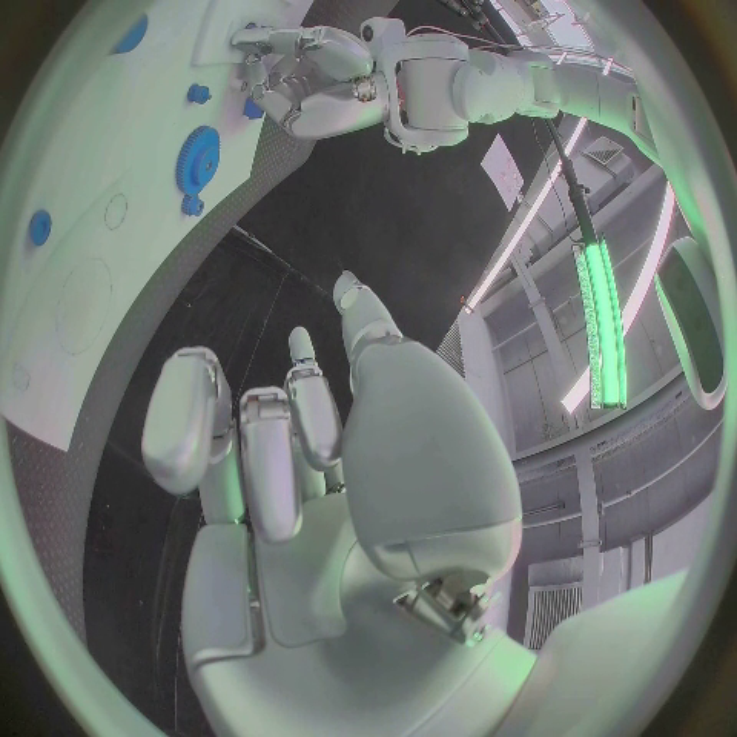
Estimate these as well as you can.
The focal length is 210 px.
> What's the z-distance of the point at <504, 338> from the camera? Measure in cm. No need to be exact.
About 258 cm.
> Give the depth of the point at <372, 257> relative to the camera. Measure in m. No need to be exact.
About 0.95 m.
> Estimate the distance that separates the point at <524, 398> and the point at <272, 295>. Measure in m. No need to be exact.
About 2.99 m.
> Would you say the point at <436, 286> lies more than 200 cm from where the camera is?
No.
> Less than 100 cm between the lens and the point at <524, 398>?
No.
